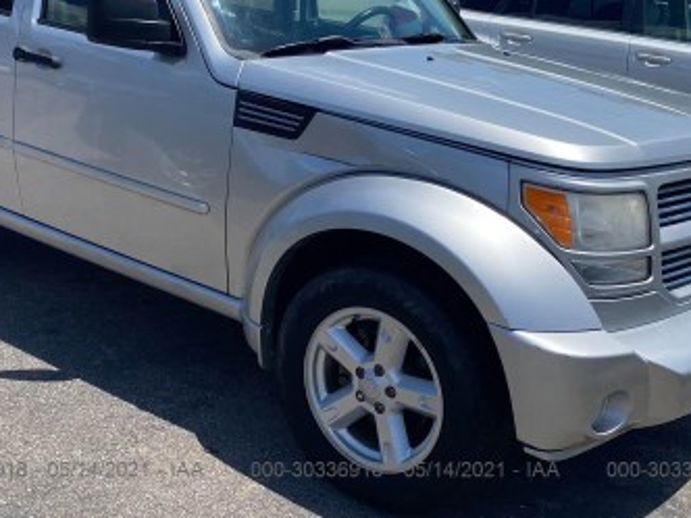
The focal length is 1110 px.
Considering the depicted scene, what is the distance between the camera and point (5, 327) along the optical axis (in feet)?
16.7

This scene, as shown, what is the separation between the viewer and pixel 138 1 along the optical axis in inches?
160

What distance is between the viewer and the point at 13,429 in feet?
13.5

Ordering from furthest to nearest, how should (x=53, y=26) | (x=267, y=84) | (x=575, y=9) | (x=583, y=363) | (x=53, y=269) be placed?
(x=575, y=9)
(x=53, y=269)
(x=53, y=26)
(x=267, y=84)
(x=583, y=363)

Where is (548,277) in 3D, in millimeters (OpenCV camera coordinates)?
(607, 55, 3437)

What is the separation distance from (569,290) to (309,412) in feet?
3.30

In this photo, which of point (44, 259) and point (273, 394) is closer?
point (273, 394)

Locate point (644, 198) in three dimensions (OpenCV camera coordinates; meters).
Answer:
(0.93, -0.19, 3.59)

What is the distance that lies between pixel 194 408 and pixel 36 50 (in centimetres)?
169

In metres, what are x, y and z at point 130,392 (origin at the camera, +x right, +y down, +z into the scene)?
(-0.89, 0.55, 4.55)

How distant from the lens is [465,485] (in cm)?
360

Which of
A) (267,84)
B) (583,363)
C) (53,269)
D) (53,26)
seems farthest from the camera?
(53,269)

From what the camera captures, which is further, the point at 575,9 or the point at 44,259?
the point at 575,9

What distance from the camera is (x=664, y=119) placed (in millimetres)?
4018

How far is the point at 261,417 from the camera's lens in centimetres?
447

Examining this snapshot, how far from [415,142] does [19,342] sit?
7.43 feet

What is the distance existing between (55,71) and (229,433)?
1.71 m

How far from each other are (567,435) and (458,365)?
376 millimetres

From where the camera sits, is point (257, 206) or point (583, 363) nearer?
point (583, 363)

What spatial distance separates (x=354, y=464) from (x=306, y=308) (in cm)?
54

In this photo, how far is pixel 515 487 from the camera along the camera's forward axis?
13.6 ft

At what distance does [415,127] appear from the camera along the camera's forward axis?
3656 mm

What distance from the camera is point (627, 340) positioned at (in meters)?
3.53
